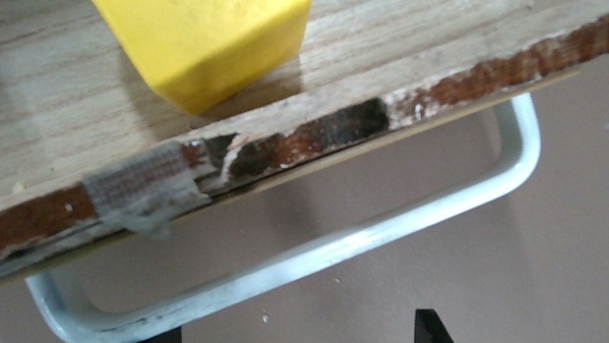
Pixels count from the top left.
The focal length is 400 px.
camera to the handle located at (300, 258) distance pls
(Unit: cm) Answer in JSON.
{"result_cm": 12.7}
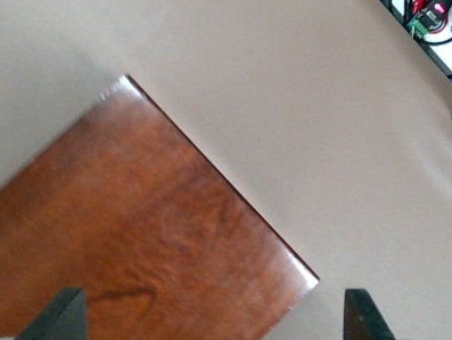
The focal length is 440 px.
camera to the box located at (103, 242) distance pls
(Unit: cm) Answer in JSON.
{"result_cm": 38.7}
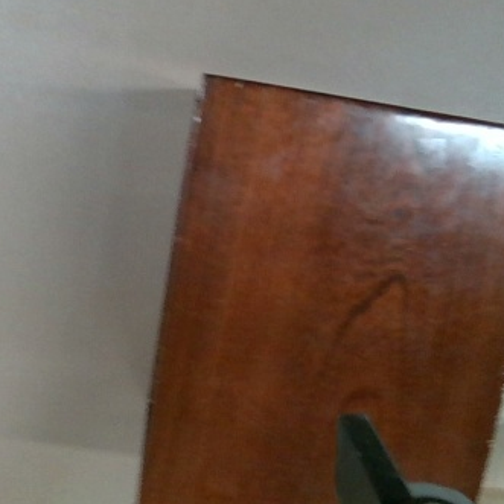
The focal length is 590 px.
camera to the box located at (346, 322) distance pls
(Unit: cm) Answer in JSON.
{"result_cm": 41.9}
